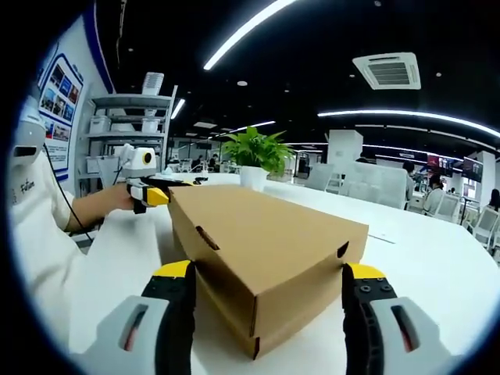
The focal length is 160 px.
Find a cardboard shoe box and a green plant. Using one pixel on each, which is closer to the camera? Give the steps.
Cardboard shoe box: at (269, 254), depth ≈ 9.3 cm
Green plant: at (251, 148), depth ≈ 78.5 cm
Compare the depths: 9.3 < 78.5
Answer: cardboard shoe box
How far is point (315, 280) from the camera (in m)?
0.088
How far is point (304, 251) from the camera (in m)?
0.098
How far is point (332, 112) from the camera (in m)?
3.627
